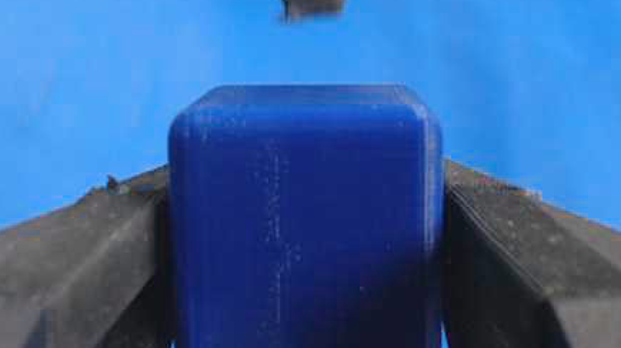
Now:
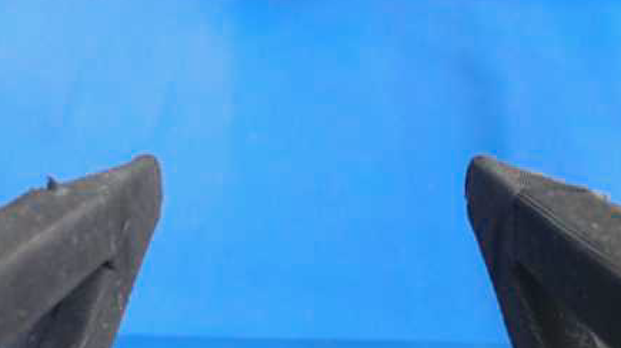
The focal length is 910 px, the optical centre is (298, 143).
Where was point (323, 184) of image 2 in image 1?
hidden
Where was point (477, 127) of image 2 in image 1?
[478, 126]
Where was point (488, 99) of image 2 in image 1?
[490, 95]
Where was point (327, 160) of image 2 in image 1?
hidden
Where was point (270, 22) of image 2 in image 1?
[259, 12]
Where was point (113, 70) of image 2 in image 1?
[93, 65]
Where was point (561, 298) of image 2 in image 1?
on the gripper
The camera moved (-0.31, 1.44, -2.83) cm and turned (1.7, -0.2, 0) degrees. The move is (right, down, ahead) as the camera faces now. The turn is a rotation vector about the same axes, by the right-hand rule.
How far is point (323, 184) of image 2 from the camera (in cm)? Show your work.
Same point in image 1: hidden, so can't triangulate
Depth ≈ 48.2 cm
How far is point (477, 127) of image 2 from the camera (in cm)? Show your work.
Same point in image 1: (478, 126)
Lens distortion: small
Without the rotation = (478, 126) rotated by (-1.7, 0.2, 0) degrees = (481, 153)
Parallax in y = 153 - 127 = 26 px
Pixels from centre = 153 - 143 = 10 px
Depth = (focal length · move down - pixels from centre · move ahead) / parallax = (910 · 1.44 - 10 · (-2.83)) / 26 = (1310.4 - (-28.3)) / 26 = 1338.7 / 26 = 51.5 cm
